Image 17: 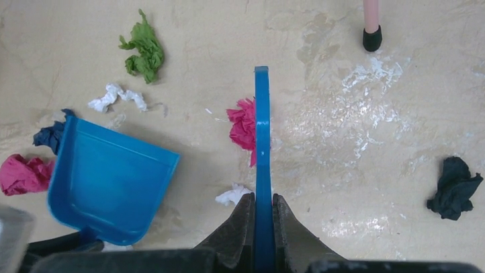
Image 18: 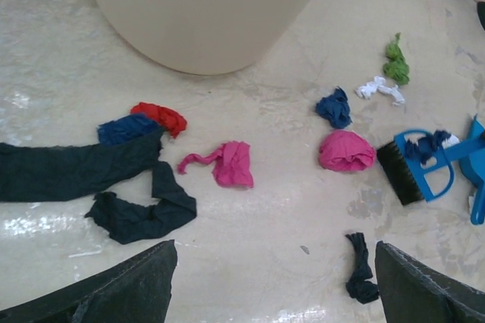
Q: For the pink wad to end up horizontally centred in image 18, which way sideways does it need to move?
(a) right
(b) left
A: (b) left
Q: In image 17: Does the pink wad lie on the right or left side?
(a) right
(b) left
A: (b) left
